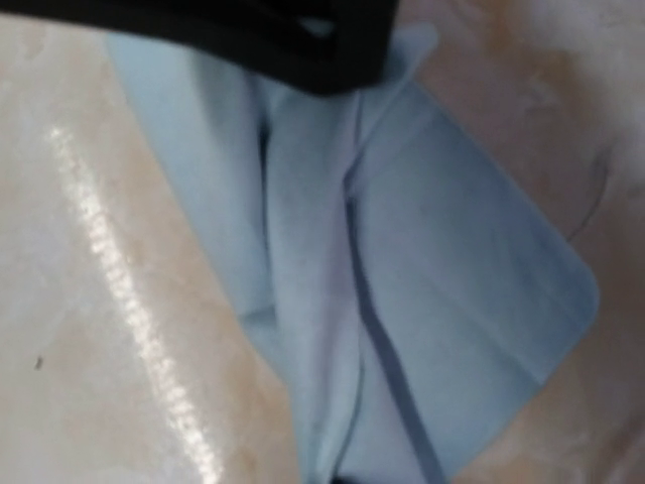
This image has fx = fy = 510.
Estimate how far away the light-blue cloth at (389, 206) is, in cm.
12.0
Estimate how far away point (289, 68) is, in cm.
9.0
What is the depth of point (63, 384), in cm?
11.7
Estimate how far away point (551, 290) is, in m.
0.12
